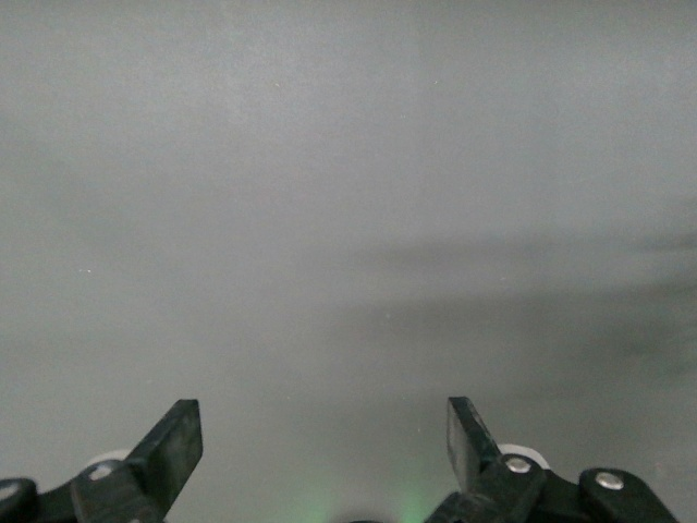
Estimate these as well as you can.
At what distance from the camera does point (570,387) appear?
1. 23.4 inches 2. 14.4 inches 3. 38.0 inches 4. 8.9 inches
1. 23.4 inches
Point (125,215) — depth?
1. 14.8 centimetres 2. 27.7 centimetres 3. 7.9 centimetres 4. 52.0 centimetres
4. 52.0 centimetres
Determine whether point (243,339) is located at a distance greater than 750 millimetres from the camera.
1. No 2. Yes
1. No
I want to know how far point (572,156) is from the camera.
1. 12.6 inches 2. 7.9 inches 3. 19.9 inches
3. 19.9 inches
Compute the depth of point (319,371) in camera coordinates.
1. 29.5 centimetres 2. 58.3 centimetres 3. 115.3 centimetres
2. 58.3 centimetres
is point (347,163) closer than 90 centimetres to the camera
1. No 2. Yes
2. Yes
